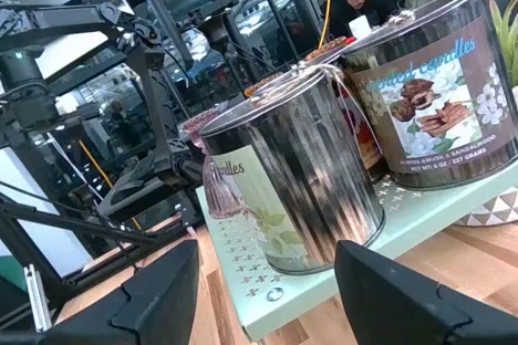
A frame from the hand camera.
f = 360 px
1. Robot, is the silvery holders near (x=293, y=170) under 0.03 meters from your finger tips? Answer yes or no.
No
